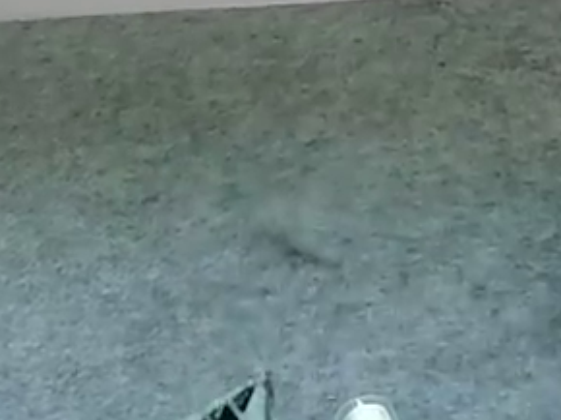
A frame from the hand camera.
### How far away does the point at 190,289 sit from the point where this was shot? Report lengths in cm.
31.1 cm

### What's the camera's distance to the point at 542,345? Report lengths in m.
0.267 m

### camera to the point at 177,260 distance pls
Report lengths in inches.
12.8 in

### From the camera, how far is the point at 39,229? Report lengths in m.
0.351 m

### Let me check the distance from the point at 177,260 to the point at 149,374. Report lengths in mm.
54 mm

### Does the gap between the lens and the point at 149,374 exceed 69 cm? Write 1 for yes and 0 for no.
0

